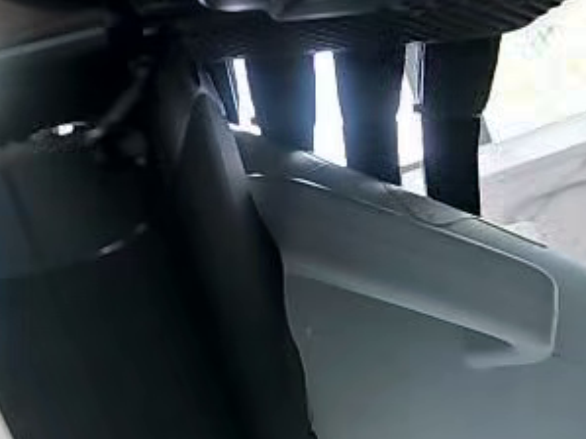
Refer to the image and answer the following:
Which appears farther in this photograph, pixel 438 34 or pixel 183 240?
pixel 438 34

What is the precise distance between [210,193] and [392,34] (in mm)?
41

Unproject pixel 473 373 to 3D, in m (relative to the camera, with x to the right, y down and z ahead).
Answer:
(0.029, 0.025, 0.096)

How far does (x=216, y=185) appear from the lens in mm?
66

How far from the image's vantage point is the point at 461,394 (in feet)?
0.316

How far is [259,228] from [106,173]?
1.07 inches

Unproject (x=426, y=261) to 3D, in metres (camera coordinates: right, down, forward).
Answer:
(0.020, 0.007, 0.090)

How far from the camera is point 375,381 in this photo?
0.305 ft

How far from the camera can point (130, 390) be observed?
61 millimetres

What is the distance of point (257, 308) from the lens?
2.73 inches

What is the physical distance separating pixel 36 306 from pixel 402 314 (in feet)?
0.177

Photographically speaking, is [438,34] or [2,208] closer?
[2,208]

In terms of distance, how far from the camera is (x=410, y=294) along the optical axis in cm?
8.7

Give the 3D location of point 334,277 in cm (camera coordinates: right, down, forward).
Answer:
(0.6, 0.9, 8.6)

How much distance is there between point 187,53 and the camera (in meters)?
0.064

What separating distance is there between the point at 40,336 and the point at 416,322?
5.5 cm

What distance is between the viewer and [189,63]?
64 mm

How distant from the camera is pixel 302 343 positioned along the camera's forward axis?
88 mm

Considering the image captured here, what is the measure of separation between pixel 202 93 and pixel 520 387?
0.235 ft

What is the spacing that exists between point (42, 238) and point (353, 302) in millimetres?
48
